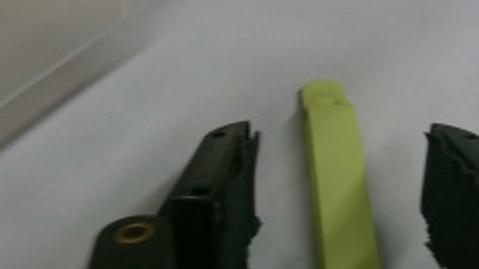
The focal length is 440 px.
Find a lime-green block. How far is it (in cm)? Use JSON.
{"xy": [350, 265], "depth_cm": 10.3}
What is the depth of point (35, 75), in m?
0.130
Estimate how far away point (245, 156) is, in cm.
9.0
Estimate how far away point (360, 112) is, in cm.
13.4
